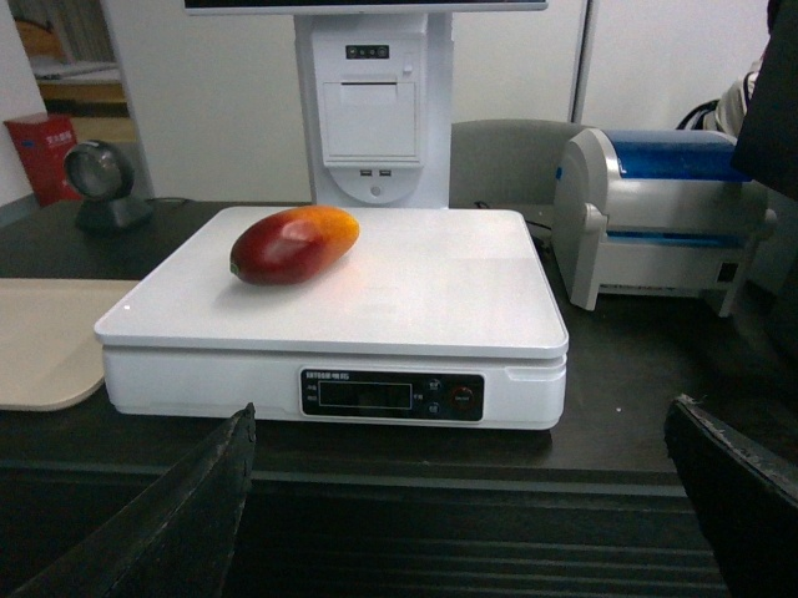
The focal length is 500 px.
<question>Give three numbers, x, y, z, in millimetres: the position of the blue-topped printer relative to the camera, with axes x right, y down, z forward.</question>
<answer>251, -92, 503</answer>
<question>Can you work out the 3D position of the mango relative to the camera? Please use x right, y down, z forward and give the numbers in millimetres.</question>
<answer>-90, -53, 400</answer>
